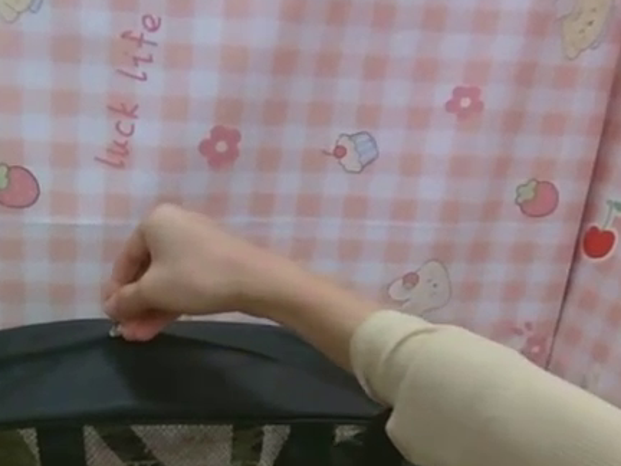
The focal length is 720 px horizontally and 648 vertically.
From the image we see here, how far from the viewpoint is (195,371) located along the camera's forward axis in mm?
442

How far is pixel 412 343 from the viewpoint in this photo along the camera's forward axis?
1.016ft

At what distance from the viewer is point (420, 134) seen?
720mm

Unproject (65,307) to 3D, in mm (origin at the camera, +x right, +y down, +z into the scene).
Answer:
(-227, 74, 641)

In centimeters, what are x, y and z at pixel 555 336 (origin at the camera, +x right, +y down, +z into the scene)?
(26.3, 12.8, 82.7)

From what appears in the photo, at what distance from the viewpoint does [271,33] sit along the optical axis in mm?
648

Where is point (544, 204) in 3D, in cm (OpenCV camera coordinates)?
(22.7, -2.7, 77.7)

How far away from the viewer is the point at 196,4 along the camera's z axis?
62.8 cm

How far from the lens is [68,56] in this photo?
59.9 cm

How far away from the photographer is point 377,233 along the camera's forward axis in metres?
0.737

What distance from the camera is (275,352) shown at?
0.458 m

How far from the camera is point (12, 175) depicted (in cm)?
59.6
